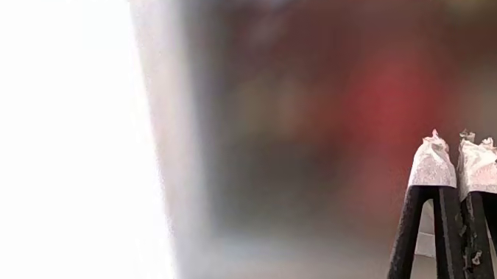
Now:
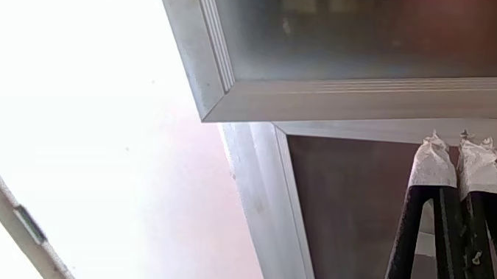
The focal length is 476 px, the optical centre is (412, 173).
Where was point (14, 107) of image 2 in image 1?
out of view
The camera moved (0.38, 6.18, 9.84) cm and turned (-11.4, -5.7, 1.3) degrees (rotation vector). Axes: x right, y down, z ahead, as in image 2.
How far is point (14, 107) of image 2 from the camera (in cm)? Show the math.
Same point in image 1: out of view, so can't triangulate
Estimated depth ≈ 79.1 cm
